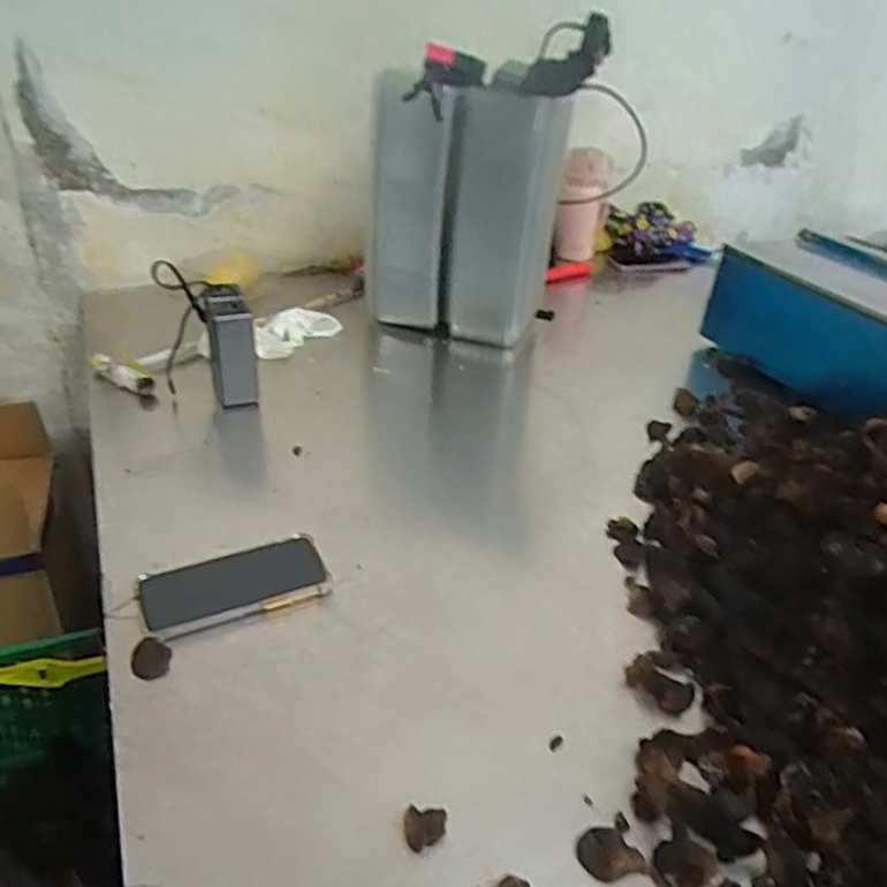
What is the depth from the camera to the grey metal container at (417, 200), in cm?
110.0
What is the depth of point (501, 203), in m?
1.06
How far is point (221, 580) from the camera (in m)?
0.67
